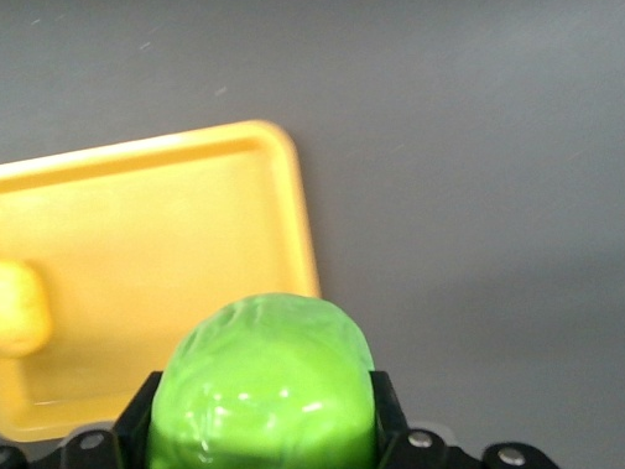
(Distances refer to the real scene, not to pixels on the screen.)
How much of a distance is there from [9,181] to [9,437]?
24.6cm

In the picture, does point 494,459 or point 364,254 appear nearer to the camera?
point 494,459

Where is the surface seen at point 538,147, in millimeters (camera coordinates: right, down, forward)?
(210, -80, 452)

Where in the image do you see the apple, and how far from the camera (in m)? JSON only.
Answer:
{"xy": [261, 402], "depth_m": 0.125}

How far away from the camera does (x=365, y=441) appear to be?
13.0cm

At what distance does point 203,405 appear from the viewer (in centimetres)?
12.4

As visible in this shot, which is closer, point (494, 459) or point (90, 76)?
point (494, 459)

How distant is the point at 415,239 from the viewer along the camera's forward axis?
45.9 centimetres

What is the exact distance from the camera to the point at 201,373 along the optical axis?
132 mm

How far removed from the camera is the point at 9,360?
0.456 meters

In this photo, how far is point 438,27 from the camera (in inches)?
17.24

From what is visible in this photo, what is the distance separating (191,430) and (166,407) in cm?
1.1

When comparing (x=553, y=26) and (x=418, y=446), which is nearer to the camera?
(x=418, y=446)

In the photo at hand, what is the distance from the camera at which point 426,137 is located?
449 millimetres

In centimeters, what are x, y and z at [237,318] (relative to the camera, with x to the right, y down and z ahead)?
(-2.4, 2.7, 15.0)

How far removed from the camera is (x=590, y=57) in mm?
444

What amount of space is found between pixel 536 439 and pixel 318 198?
0.323 metres

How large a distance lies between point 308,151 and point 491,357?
26.6 centimetres
